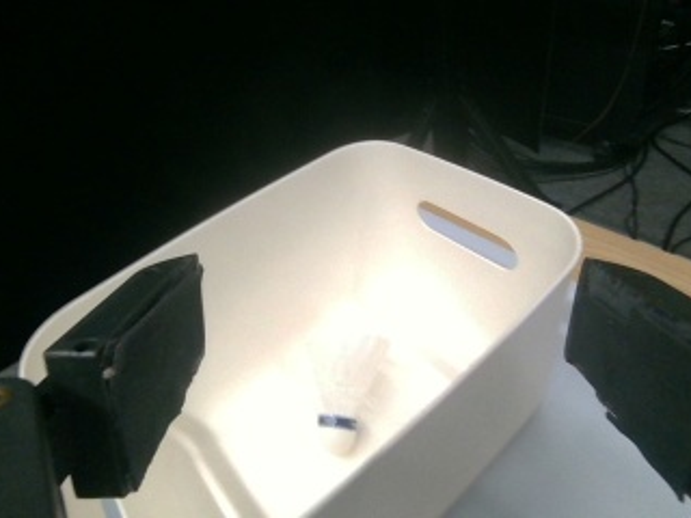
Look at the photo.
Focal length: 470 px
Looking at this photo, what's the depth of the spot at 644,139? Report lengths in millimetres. about 1533 mm
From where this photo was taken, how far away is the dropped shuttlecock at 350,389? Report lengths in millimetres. about 354 mm
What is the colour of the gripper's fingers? The gripper's fingers are black.
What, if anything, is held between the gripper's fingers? Nothing is being held.
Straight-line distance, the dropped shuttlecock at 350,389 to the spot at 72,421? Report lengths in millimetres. about 305 mm
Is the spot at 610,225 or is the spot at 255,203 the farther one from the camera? the spot at 610,225
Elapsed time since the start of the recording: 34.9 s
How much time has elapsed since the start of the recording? The elapsed time since the start of the recording is 34.9 s.
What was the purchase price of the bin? The photo cannot tell.
